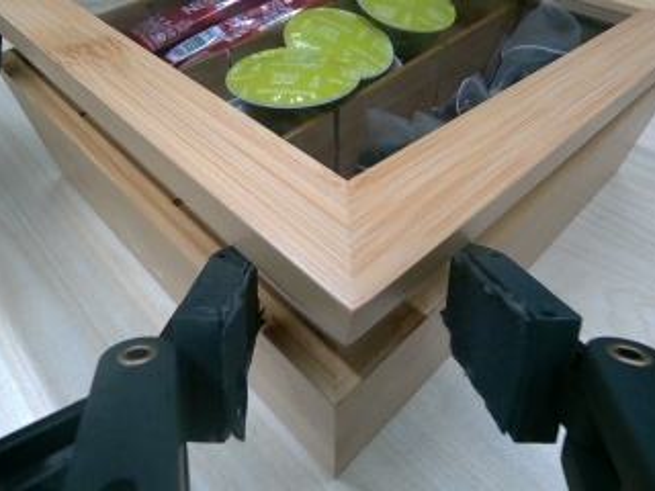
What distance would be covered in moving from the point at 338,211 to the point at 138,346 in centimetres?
4.2

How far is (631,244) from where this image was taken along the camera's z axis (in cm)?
22.3

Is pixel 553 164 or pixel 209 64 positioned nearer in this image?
pixel 553 164

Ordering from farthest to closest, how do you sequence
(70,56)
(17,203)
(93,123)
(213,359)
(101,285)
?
(17,203)
(101,285)
(93,123)
(70,56)
(213,359)

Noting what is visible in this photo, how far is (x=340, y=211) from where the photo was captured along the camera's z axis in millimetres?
85

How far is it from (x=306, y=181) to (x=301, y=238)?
0.015 metres

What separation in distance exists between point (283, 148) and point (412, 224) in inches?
1.30

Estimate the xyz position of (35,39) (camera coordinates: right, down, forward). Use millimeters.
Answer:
(-95, -67, 141)

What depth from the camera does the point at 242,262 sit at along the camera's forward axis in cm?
8.8

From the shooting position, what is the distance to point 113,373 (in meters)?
0.059

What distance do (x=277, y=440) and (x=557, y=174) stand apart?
134mm

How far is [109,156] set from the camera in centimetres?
15.4

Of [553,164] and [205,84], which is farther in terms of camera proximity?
[205,84]

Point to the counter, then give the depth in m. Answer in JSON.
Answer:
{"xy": [5, 307], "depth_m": 0.201}

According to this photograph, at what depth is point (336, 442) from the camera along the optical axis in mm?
108

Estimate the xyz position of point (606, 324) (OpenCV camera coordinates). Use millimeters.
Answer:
(121, 34, 195)

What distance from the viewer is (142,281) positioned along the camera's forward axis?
210 millimetres

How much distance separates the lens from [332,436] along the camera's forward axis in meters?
0.103
